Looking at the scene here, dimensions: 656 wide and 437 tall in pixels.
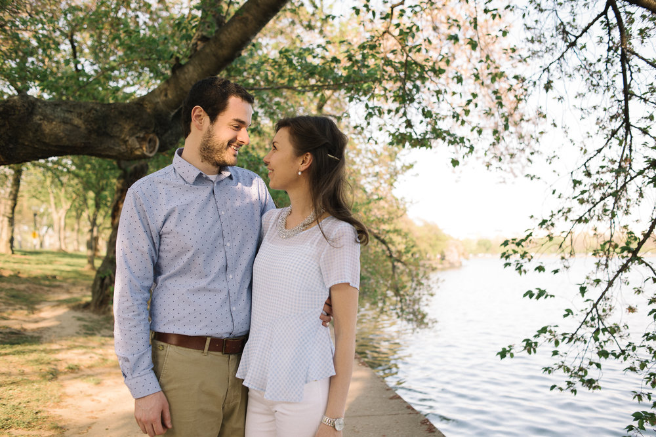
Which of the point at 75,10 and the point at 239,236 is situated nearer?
the point at 239,236

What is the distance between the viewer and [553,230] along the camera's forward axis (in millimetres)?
5547

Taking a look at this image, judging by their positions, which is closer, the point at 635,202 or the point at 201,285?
the point at 201,285

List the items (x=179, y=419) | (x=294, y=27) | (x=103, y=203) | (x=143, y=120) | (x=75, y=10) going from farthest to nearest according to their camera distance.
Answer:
(x=103, y=203) > (x=294, y=27) > (x=75, y=10) > (x=143, y=120) > (x=179, y=419)

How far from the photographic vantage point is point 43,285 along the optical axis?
15070 millimetres

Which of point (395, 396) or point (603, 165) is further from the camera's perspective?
point (395, 396)

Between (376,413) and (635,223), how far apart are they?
134 inches

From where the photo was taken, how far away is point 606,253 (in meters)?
5.13

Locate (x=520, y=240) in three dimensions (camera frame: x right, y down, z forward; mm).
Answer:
(2074, 233, 5473)

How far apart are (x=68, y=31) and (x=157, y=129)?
6.06m

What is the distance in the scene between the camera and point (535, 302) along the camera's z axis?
28.1 metres

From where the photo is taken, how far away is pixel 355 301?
92.9 inches

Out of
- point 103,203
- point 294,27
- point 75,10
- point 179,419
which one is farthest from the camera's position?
point 103,203

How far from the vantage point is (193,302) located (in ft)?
8.01

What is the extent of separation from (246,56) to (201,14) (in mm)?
2863

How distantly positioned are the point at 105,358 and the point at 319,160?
279 inches

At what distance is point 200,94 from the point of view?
8.79ft

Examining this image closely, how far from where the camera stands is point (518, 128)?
6.82 metres

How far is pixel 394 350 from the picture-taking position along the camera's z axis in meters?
13.8

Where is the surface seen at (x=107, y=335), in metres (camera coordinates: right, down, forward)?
(-4.24, 2.25, 9.75)

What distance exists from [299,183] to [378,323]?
612 inches

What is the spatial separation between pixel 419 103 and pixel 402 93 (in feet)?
0.88

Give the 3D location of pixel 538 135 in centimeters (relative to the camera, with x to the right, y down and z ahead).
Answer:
(254, -100, 612)
